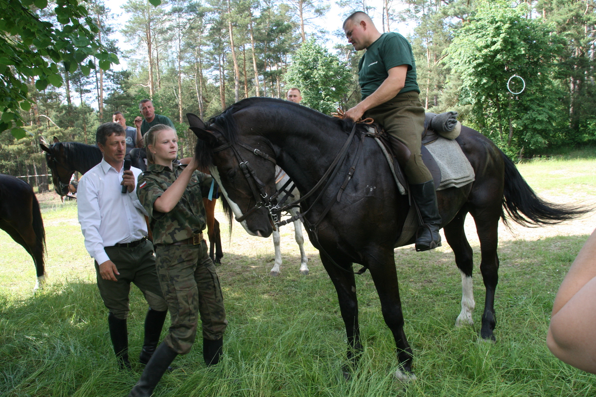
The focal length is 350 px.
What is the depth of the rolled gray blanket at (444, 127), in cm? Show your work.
Edge pixels: (424, 125), (461, 125)
Physical size ≈ 35.7 cm
Size in pixels = 461 − 424 = 37 px
Distance from the camera = focal length × physical size / size in pixels = 350 × 35.7 / 37 = 337.7 cm
